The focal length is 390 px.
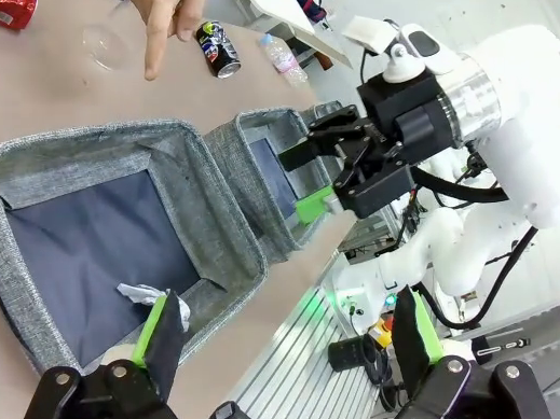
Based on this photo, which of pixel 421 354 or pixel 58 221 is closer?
pixel 421 354

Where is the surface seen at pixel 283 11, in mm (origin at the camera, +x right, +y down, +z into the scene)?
(17, -764, 1379)

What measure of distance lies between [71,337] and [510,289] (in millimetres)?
4103

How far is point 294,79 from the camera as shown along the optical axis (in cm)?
105.6

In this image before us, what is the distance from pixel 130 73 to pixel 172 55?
0.131 meters

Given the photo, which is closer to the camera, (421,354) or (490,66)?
(421,354)

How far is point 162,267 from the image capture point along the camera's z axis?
435mm

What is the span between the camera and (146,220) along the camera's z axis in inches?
17.41

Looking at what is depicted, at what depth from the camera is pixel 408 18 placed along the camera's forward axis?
3210 mm

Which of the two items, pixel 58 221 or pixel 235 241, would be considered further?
pixel 235 241

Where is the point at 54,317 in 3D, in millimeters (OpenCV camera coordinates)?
(-200, 98, 300)

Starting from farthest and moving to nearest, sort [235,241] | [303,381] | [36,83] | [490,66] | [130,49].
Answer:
[303,381] → [130,49] → [235,241] → [36,83] → [490,66]

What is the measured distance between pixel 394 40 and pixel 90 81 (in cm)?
37.0

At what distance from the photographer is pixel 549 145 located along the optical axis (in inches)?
13.21

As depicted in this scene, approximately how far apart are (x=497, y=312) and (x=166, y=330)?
4.292 metres

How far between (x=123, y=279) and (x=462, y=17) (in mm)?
3674

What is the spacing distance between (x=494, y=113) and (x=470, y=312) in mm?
2499

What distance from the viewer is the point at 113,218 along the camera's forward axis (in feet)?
1.321

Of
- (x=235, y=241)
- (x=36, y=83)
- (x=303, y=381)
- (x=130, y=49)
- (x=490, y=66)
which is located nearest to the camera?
(x=490, y=66)

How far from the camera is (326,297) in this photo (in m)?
1.054

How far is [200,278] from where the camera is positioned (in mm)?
478

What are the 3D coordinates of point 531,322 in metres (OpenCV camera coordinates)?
(2.533, 1.145, 3.263)

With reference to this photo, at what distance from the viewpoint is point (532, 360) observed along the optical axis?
9.284ft
